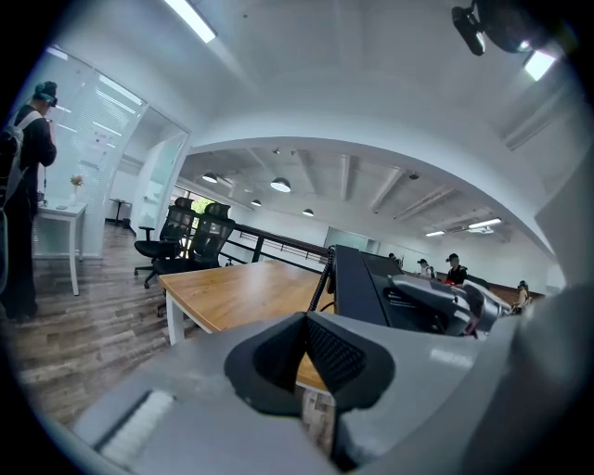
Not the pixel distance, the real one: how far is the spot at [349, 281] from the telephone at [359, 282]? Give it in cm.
about 1.4 centimeters
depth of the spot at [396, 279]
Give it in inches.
about 6.1 inches
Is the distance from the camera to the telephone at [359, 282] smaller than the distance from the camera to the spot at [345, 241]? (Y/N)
Y
